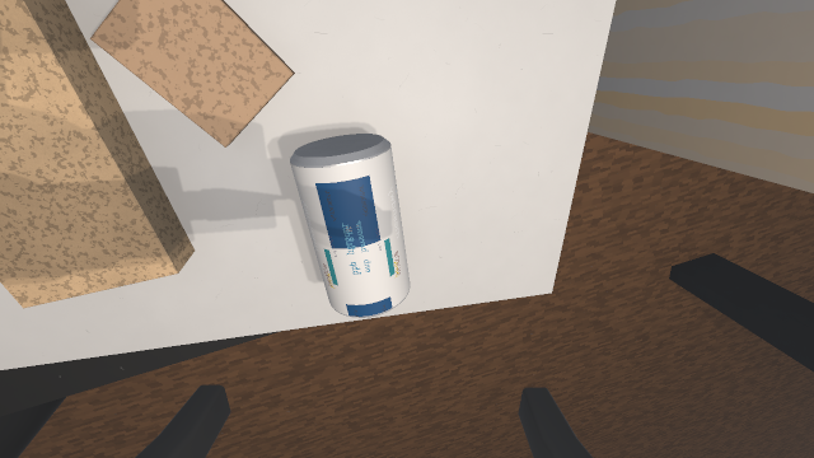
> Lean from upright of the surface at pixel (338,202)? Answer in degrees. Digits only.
78
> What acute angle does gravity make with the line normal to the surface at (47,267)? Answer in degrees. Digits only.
0
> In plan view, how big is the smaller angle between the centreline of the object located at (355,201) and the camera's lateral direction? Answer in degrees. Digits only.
83
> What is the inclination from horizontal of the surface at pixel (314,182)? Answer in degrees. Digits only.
34
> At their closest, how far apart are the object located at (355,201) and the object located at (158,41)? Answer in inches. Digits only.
1.3
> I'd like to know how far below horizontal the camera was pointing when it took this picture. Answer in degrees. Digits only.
62
